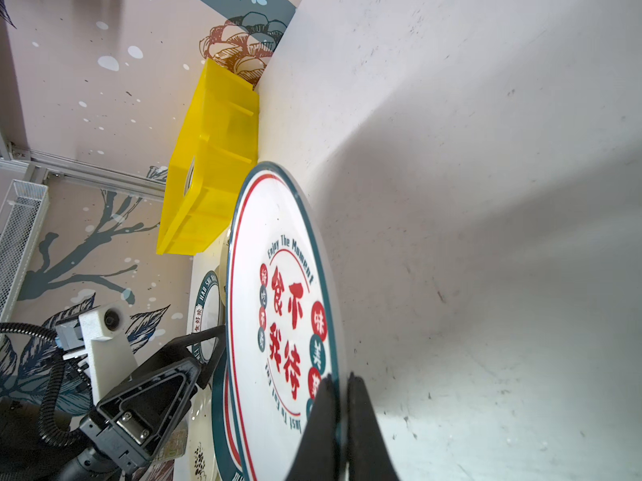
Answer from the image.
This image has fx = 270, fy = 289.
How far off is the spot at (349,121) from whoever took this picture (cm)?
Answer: I'd say 27.9 centimeters.
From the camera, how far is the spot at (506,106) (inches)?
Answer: That's 5.9 inches.
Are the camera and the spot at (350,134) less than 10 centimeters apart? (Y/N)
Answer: N
